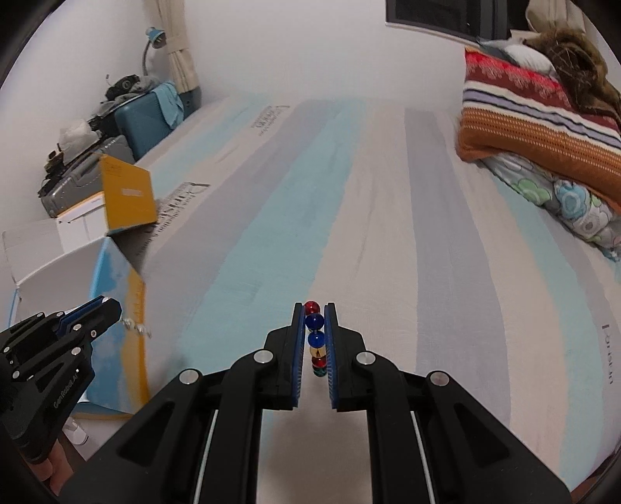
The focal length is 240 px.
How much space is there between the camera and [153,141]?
33.08 inches

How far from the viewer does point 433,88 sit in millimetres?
767

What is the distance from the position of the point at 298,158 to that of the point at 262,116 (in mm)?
418

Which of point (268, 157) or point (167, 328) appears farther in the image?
point (268, 157)

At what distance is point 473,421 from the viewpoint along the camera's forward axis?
42mm

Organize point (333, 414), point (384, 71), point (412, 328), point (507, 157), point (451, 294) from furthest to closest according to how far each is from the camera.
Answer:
point (384, 71) > point (507, 157) > point (451, 294) > point (412, 328) > point (333, 414)

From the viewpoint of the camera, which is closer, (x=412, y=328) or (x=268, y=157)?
(x=412, y=328)

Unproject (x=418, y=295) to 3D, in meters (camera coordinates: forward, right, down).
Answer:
(0.318, 0.146, 0.061)

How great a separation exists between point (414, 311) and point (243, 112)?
3.301 ft

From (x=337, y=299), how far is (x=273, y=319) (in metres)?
0.090

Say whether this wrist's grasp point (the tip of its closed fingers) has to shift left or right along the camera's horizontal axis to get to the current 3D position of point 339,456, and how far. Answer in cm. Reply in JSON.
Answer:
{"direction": "right", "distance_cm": 2.2}

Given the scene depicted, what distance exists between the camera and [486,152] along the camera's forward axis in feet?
1.847

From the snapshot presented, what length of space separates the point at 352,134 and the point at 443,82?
0.556m

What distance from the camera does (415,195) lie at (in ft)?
1.626

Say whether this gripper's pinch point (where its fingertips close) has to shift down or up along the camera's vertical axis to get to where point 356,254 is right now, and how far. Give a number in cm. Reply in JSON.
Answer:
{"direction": "up", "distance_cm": 3.3}

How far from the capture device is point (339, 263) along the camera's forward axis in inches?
14.31

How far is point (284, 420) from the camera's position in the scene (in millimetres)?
213

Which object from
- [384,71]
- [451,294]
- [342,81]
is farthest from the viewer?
[342,81]

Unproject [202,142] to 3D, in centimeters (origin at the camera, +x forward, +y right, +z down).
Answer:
(74.1, -42.5, -40.7)

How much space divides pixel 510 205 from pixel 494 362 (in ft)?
1.553

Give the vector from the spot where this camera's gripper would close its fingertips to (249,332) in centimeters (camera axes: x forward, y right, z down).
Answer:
(15.7, -8.8, 6.5)

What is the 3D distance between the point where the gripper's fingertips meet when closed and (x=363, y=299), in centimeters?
20.0

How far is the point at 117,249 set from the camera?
0.259 metres

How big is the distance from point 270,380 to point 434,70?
1151mm

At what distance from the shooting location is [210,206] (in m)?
0.478

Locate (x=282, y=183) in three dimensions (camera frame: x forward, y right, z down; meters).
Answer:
(0.527, -0.080, -0.157)

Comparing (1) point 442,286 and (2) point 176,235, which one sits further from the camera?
(2) point 176,235
